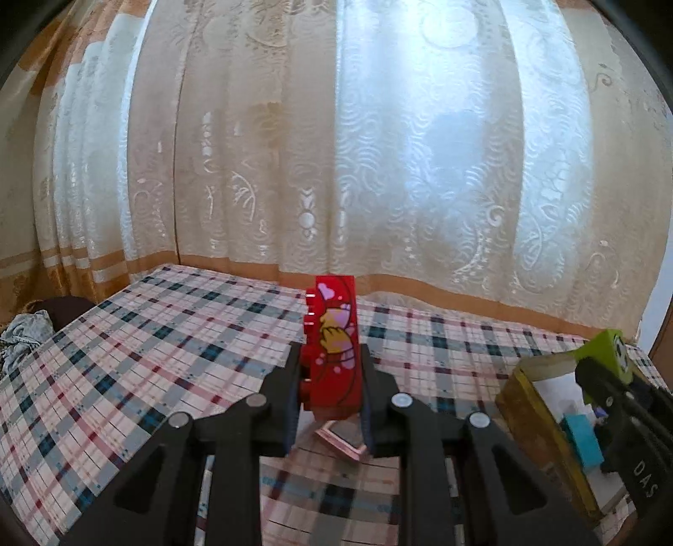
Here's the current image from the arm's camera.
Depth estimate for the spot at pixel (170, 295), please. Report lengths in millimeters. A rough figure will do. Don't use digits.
three hundred sixty millimetres
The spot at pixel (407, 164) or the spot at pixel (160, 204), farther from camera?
the spot at pixel (160, 204)
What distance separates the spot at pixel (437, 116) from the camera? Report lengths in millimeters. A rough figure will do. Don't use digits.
two hundred eighty millimetres
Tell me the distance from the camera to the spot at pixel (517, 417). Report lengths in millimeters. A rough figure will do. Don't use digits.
one hundred seventy millimetres
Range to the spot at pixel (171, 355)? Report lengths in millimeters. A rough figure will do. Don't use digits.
two hundred forty-two millimetres
